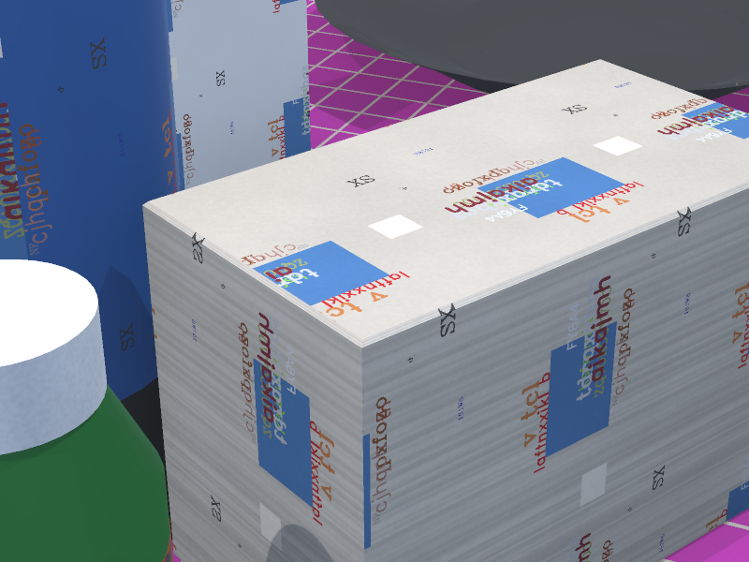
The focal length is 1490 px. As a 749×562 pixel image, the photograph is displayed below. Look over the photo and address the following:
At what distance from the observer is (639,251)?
0.26 m

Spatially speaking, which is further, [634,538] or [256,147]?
[256,147]

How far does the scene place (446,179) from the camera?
273 millimetres

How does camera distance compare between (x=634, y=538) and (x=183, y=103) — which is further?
(x=183, y=103)

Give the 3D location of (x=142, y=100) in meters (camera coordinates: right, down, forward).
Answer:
(-0.041, -0.032, 0.265)

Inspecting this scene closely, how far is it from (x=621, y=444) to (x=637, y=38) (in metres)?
0.32

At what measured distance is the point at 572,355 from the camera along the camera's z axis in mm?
256

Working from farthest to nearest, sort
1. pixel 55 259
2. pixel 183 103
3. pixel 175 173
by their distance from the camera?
pixel 183 103 → pixel 175 173 → pixel 55 259

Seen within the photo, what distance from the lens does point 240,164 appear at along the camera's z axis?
46.0 centimetres

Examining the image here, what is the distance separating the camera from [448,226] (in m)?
0.26

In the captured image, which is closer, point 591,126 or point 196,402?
point 196,402

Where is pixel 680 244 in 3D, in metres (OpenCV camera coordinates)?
(0.054, -0.007, 0.263)

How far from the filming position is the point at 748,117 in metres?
0.30

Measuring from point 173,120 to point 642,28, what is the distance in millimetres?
333

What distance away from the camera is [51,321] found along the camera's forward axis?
19.6 cm

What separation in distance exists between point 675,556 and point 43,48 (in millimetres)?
160

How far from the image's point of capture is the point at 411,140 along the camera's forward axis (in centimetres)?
28.9

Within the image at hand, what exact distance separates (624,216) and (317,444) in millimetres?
67

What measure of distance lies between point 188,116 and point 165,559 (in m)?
0.24

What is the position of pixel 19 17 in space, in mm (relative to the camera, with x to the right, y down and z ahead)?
(-57, -42, 239)

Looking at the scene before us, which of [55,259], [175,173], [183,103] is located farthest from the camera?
[183,103]

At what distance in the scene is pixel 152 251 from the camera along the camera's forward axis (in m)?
0.27
